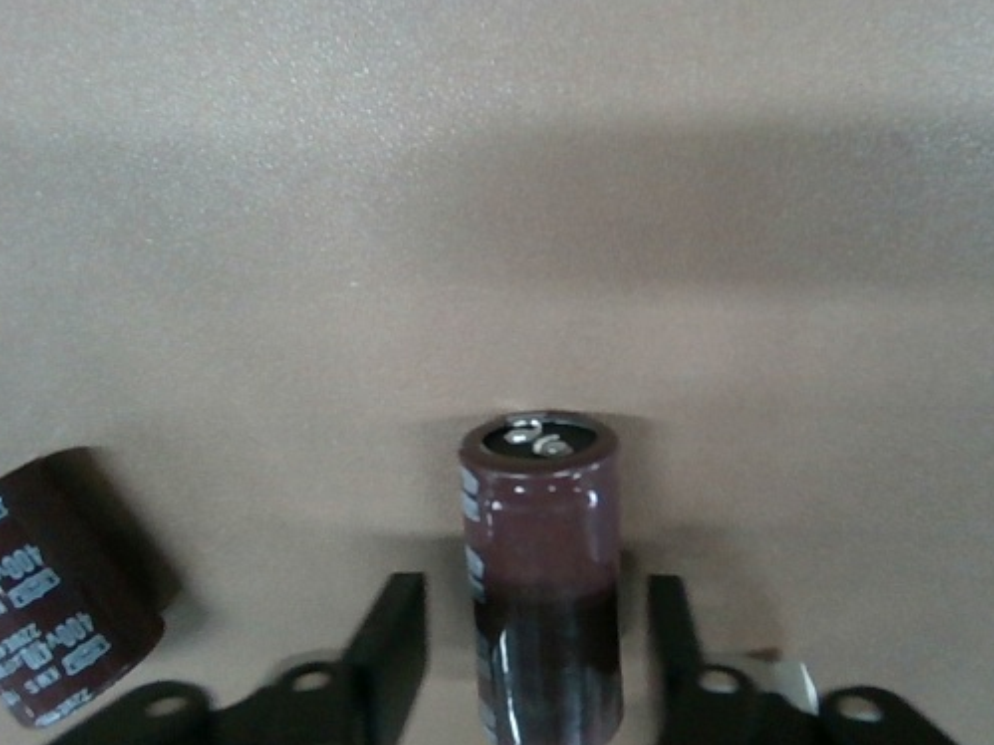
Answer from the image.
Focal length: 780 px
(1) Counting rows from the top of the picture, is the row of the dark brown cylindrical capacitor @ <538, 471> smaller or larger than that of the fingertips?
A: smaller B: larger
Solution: A
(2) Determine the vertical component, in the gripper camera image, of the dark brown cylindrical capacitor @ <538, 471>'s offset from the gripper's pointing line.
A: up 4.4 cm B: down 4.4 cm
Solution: A
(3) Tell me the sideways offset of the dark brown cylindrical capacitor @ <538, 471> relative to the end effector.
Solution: right 0.3 cm
